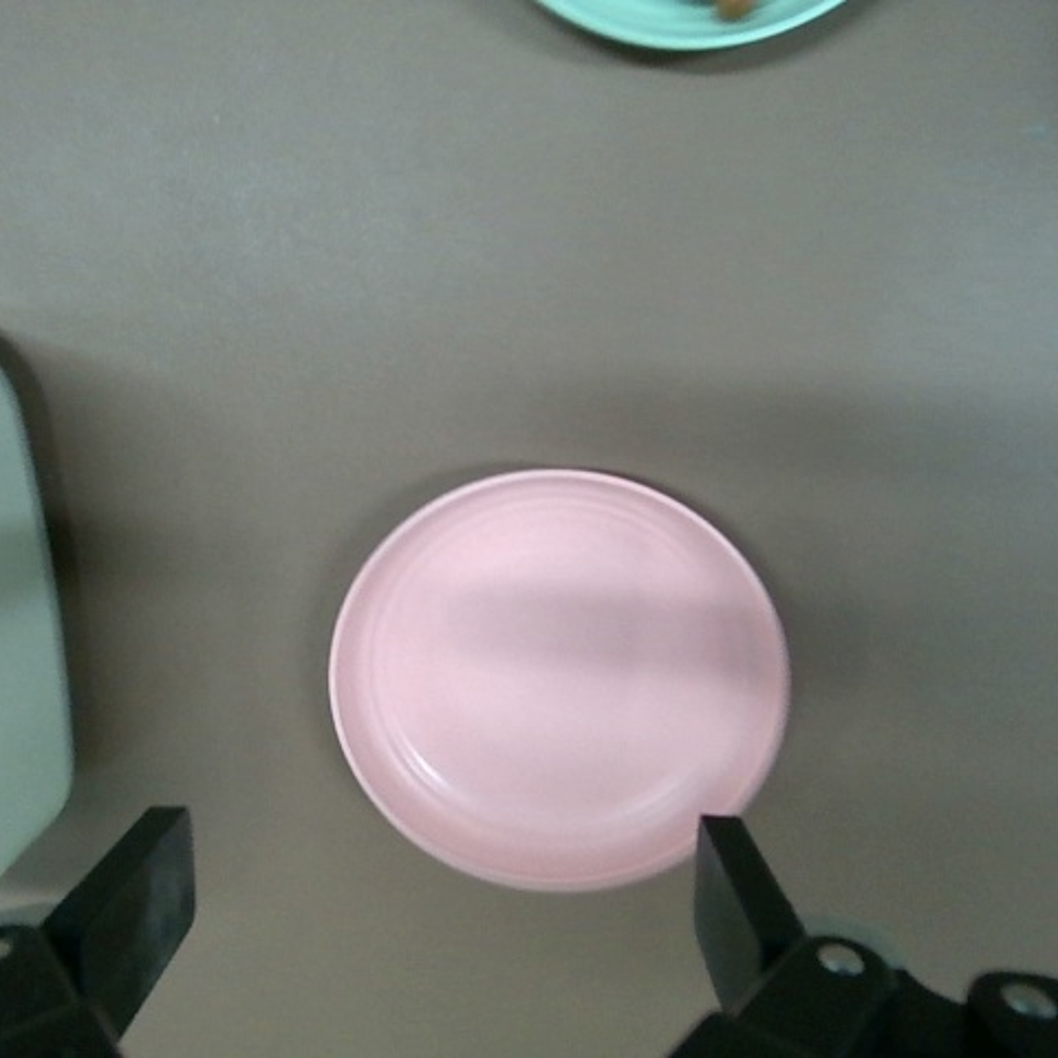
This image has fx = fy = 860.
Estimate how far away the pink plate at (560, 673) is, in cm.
39.3
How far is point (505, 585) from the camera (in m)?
0.382
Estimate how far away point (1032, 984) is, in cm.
10.2
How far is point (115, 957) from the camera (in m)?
0.122
